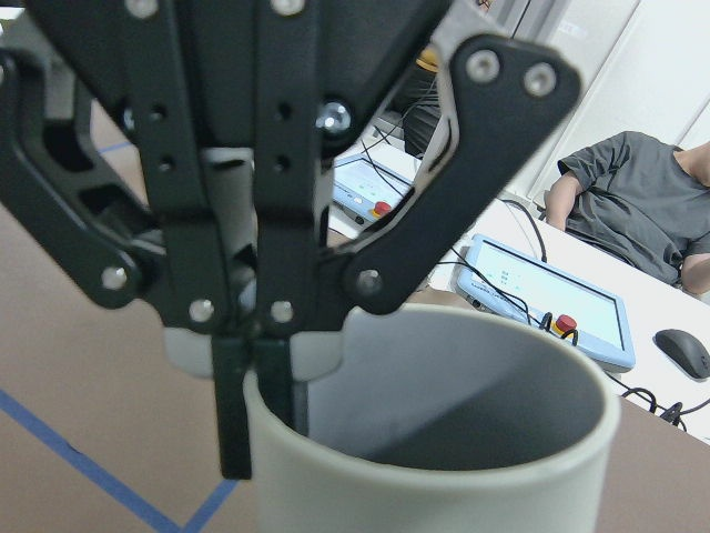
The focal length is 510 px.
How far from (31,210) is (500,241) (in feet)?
3.377

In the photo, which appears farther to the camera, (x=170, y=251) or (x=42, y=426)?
(x=42, y=426)

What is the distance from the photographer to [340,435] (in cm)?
16.1

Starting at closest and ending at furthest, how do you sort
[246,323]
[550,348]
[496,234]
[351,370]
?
[246,323], [550,348], [351,370], [496,234]

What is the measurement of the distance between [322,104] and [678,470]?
58.4 cm

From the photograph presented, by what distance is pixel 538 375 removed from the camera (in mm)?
141

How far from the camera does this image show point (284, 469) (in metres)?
0.098

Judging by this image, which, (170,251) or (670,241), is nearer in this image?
(170,251)

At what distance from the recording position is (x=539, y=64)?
0.084m

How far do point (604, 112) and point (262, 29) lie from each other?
2423mm

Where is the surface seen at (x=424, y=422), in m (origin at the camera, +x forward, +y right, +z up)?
(0.163, 0.022, -0.050)

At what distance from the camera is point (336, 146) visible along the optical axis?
97mm

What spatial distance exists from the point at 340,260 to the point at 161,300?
0.041 meters

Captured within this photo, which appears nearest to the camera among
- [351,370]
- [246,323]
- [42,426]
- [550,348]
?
[246,323]

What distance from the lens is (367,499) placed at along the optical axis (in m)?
0.088

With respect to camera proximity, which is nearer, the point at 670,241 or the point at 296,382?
the point at 296,382

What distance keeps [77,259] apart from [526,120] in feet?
0.305

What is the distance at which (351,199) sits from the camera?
92.3cm

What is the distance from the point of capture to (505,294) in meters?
0.826

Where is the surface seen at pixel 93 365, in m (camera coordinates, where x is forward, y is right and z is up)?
(0.392, -0.201, -0.077)

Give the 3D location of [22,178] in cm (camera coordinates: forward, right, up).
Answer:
(10.3, -6.7, 1.7)

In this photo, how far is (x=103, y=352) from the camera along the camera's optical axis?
0.405 meters

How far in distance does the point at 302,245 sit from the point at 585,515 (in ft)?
0.260
